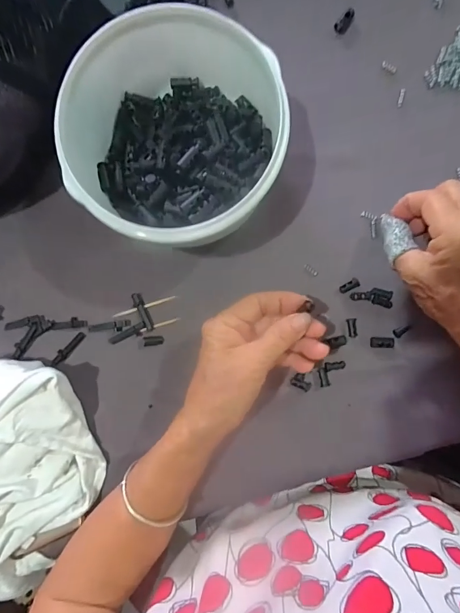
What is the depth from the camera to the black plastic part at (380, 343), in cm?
31.9
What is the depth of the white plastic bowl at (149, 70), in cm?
29.3
